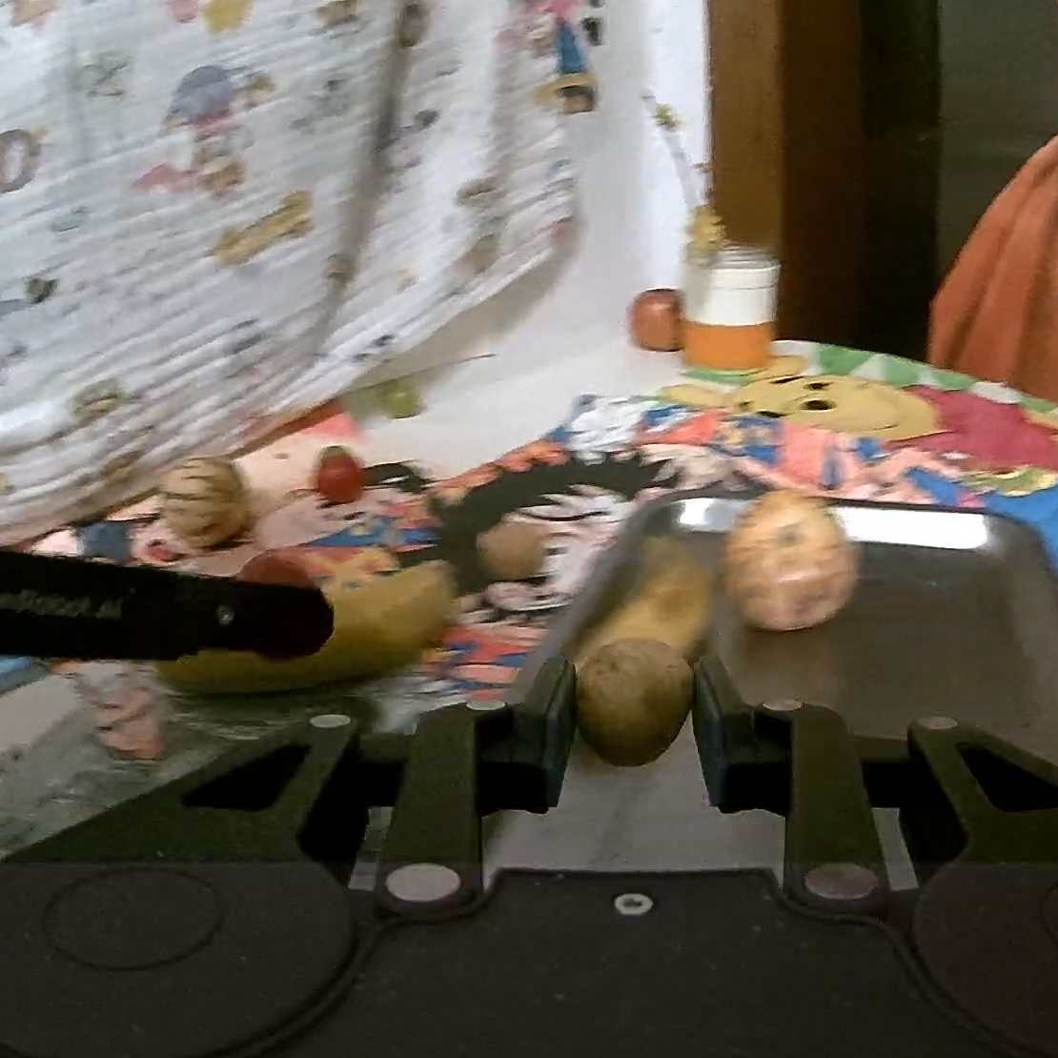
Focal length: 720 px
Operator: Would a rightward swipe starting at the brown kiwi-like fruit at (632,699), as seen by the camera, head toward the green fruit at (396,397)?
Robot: no
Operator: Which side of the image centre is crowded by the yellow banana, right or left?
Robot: left
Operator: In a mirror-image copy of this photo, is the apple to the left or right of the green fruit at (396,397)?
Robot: left
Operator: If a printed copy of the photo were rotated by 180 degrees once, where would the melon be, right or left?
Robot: left
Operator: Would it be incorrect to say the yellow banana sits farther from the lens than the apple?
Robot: yes
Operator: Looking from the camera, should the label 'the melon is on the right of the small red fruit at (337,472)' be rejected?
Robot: no
